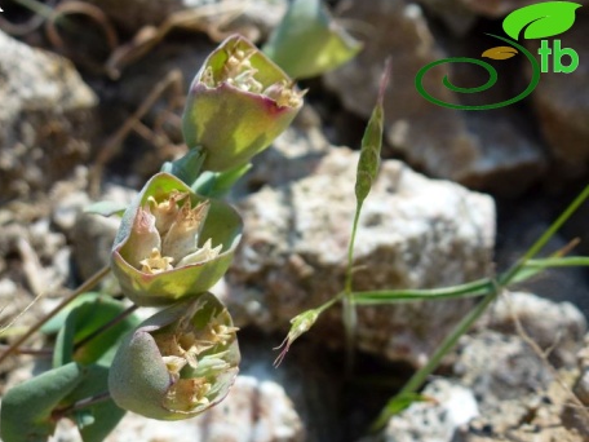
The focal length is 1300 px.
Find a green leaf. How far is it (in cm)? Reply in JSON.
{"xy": [424, 294], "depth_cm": 14.2}
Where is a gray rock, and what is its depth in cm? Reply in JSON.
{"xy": [384, 252], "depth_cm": 16.1}
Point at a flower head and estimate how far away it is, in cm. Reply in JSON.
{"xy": [177, 361], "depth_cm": 12.1}
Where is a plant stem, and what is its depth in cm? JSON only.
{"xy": [26, 336], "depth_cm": 13.8}
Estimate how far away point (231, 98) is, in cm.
13.0
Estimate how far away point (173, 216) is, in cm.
12.6
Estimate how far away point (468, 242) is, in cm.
16.8
